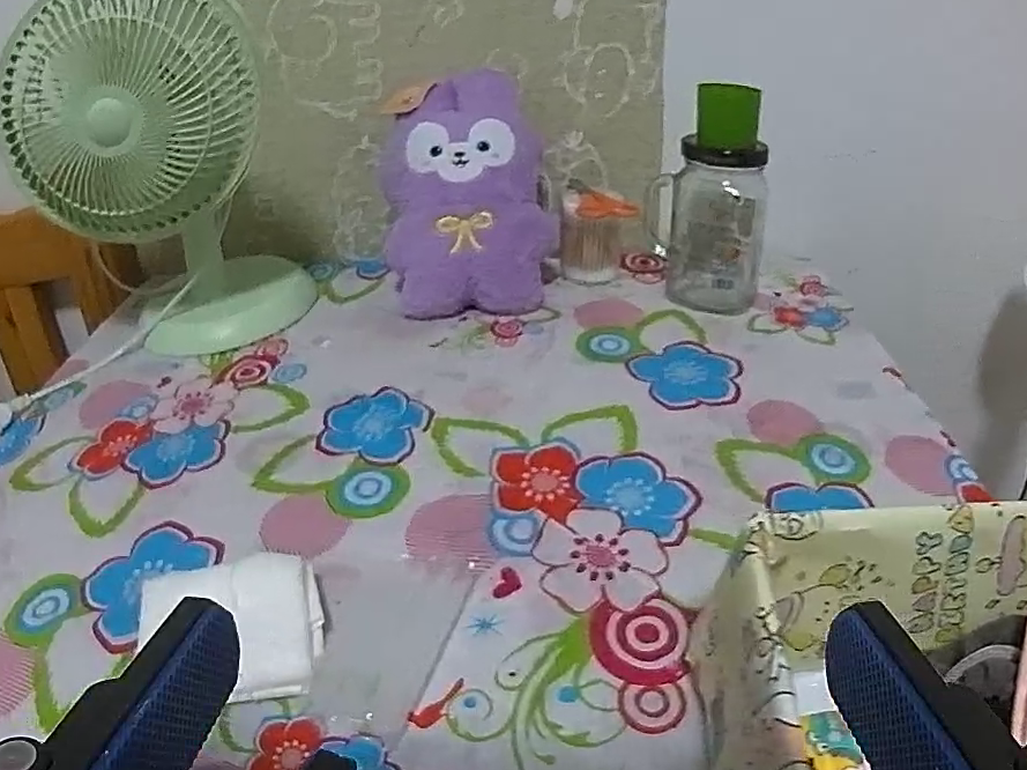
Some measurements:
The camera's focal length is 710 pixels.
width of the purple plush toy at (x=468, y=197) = 13 cm
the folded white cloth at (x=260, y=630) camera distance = 29 cm
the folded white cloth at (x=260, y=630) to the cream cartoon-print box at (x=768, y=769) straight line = 22 cm
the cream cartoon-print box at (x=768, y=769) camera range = 17 cm
